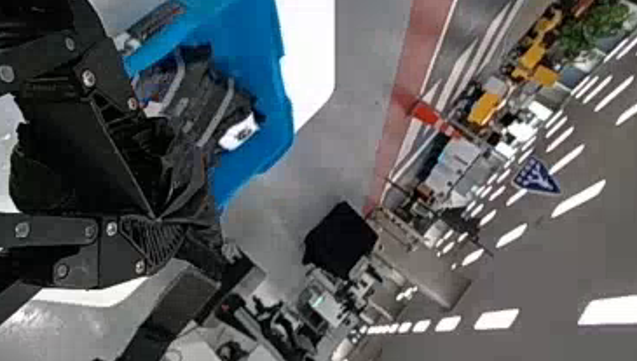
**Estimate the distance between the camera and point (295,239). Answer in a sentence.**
The scene depth at point (295,239) is 4.98 m.

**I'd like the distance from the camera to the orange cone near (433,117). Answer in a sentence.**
From where the picture was taken, the orange cone near (433,117) is about 4.77 m away.

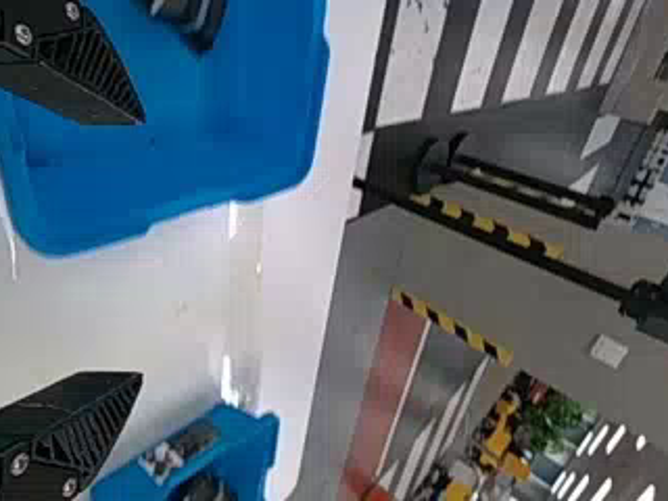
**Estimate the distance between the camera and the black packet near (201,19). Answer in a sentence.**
The scene depth at the black packet near (201,19) is 0.30 m.

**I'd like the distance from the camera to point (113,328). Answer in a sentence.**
From where the picture was taken, point (113,328) is about 0.40 m away.

